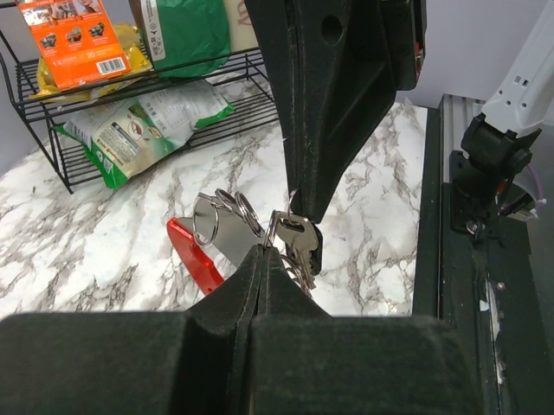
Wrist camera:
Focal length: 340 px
The distance from the camera to the point at (x=212, y=93) comes out to 609 mm.
Measured from the camera, the point at (x=538, y=69) is 389 mm away.
A string stretched from the point at (x=538, y=354) to the point at (x=538, y=69) would measure 337 mm.
The straight-line distance between the point at (x=167, y=257) and the point at (x=212, y=93) is 307 mm.
The picture puts the point at (x=167, y=257) at a depth of 487 mm.
In this image, the depth of the point at (x=538, y=354) is roughly 404 mm.
The estimated depth of the point at (x=340, y=92) from the camera is 142 mm.
Of the point at (x=252, y=94) and the point at (x=277, y=288), the one in front from the camera's view is the point at (x=277, y=288).
